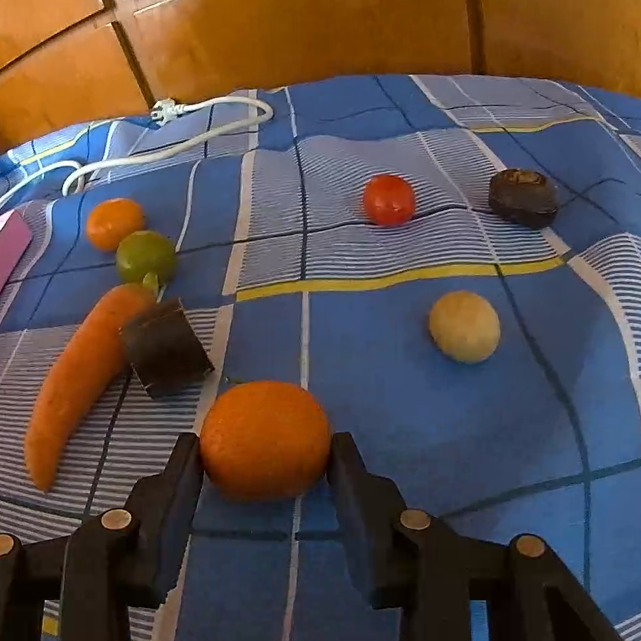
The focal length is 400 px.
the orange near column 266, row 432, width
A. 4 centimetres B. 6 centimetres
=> A
